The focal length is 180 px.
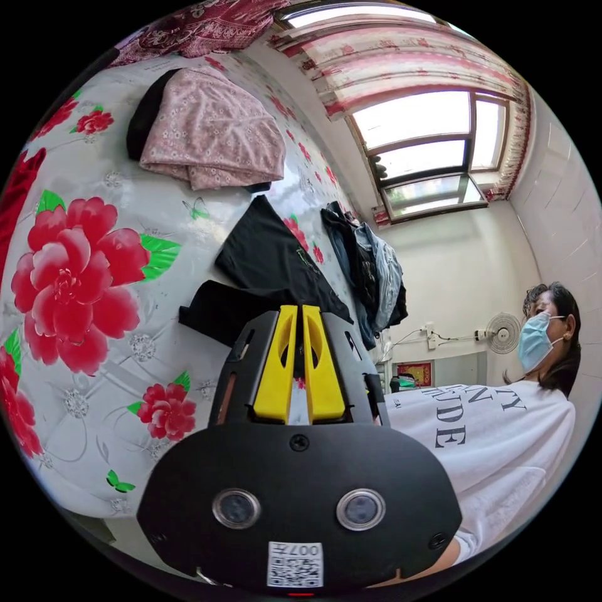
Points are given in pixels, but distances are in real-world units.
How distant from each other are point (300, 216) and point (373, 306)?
0.720 metres

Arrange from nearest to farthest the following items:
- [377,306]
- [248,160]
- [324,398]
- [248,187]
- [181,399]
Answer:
[324,398]
[181,399]
[248,160]
[248,187]
[377,306]

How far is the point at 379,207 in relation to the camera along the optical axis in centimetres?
219.7

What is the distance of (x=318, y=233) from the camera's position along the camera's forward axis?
0.741 meters

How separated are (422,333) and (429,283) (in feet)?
2.225

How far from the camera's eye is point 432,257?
2.000 meters

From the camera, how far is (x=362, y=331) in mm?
1071

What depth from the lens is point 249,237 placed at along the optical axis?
36.2cm

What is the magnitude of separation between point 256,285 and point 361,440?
342mm

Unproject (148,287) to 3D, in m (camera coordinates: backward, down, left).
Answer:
(-0.174, -0.022, 0.200)

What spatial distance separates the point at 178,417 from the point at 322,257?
69.9cm

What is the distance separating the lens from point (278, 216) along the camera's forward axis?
1.495 ft

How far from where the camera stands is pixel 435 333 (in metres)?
1.877

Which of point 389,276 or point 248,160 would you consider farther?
point 389,276

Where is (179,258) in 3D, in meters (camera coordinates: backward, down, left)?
(-0.218, -0.069, 0.184)

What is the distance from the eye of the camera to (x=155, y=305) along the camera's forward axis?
18.0cm

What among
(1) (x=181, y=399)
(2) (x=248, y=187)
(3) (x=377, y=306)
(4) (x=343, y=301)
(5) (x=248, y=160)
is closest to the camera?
(1) (x=181, y=399)

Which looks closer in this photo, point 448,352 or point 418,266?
point 448,352

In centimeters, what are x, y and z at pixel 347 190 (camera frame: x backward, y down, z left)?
(-192.0, -144.5, -54.9)

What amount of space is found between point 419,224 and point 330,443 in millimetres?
2909

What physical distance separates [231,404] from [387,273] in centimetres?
119.5

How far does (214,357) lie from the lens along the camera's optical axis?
0.248 m

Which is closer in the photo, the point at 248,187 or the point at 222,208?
the point at 222,208
